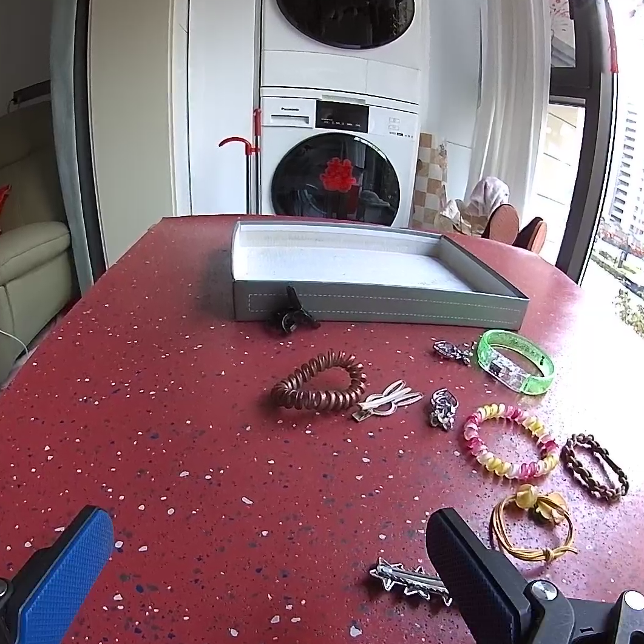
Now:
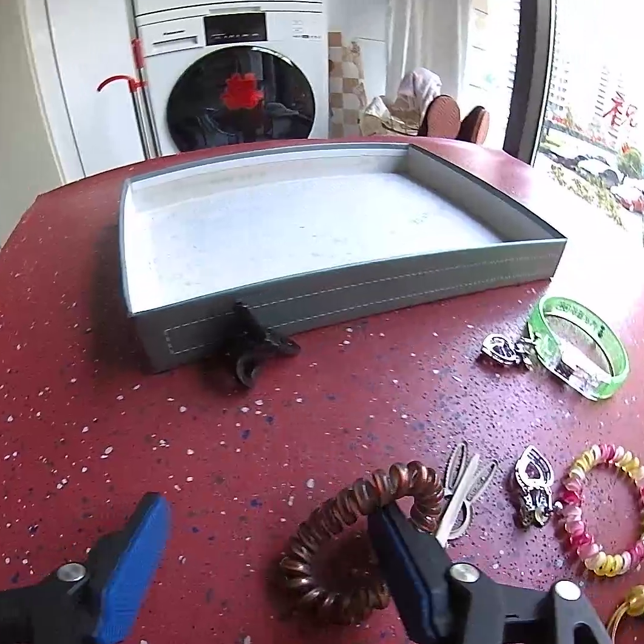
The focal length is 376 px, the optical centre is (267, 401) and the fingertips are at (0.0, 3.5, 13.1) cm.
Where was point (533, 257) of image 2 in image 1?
[495, 307]
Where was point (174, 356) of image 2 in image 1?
[249, 312]
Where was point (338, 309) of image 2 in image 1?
[349, 310]
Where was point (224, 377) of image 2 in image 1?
[274, 330]
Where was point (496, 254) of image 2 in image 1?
[461, 297]
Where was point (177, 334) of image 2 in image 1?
[254, 299]
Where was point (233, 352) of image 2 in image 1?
[282, 312]
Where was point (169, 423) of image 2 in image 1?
[237, 340]
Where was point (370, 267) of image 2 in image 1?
[374, 287]
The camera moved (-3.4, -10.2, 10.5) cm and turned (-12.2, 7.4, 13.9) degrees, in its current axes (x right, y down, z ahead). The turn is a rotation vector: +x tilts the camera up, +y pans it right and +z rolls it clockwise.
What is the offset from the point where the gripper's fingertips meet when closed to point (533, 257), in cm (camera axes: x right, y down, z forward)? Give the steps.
Match in image 1: (495, 307)
Lens distortion: too large to triangulate
Depth by eye ≈ 19.0 cm
Right of the camera ≈ 17.7 cm
Down from the camera ≈ -9.6 cm
From the fingertips = (right, down, depth) - fingertips = (17.7, -9.6, 19.0) - (0.0, 3.5, 13.1) = (17.7, -13.1, 5.9) cm
Between the fingers? no
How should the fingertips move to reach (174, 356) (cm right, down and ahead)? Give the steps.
Match in image 1: (249, 312)
Lens distortion: small
Corrected for the turn = (249, 312) rotated by (12.2, -7.4, -13.9) degrees = (163, 234)
Shift in y = 234 - 356 = -122 px
Pixels from centre = 234 - 401 = -167 px
Depth = (focal length · move down - pixels from centre · move ahead) / shift = (376 · (-10.2) - (-167) · 10.5) / (-122) = (-3835.2 - (-1753.5)) / (-122) = -2081.7 / (-122) = 17.1 cm
Right of the camera ≈ -4.4 cm
Down from the camera ≈ -2.1 cm
From the fingertips = (right, down, depth) - fingertips = (-4.4, -2.1, 17.1) - (0.0, 3.5, 13.1) = (-4.4, -5.6, 4.0) cm
Between the fingers? no
